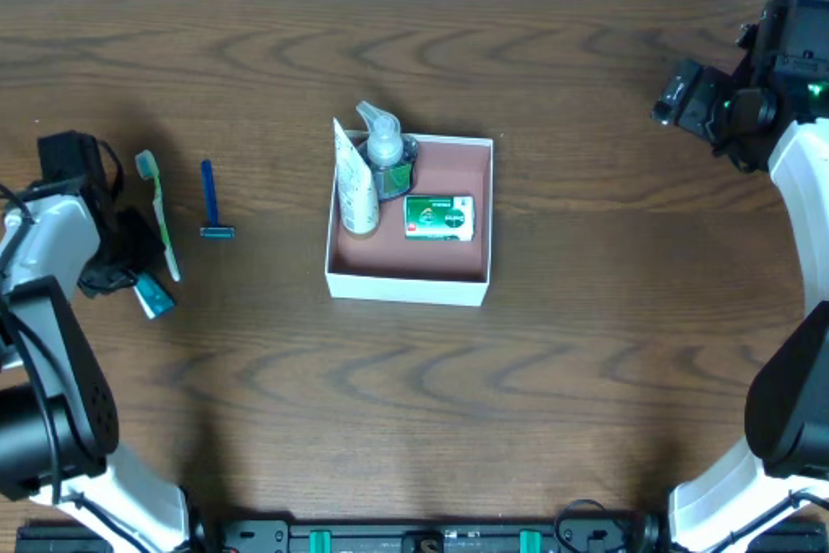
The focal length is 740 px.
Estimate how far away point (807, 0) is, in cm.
61.6
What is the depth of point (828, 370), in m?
0.451
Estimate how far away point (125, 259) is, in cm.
81.3
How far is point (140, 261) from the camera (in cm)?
84.4
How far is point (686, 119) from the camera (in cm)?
75.6
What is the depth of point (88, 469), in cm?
50.4
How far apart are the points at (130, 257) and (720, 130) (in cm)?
63.1
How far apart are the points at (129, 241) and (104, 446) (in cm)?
35.3
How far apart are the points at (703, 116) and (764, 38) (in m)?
0.114
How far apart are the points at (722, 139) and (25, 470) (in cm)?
67.9
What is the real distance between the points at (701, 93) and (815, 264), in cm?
29.5
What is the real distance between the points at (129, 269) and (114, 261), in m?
0.045
